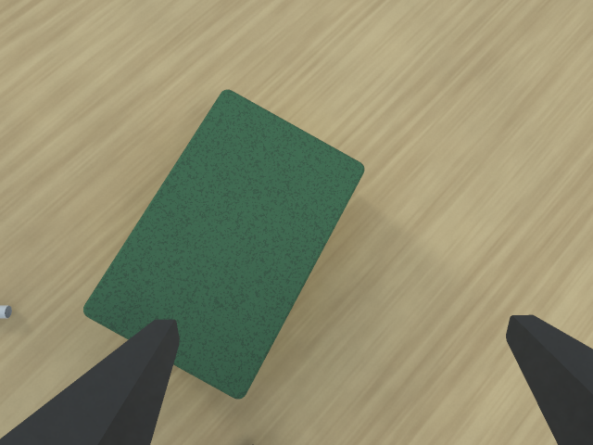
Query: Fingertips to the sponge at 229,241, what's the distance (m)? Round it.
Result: 0.06 meters
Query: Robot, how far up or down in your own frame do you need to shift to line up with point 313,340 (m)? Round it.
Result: down by 0.05 meters
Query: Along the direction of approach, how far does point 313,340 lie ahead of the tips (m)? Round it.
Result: 0.05 meters
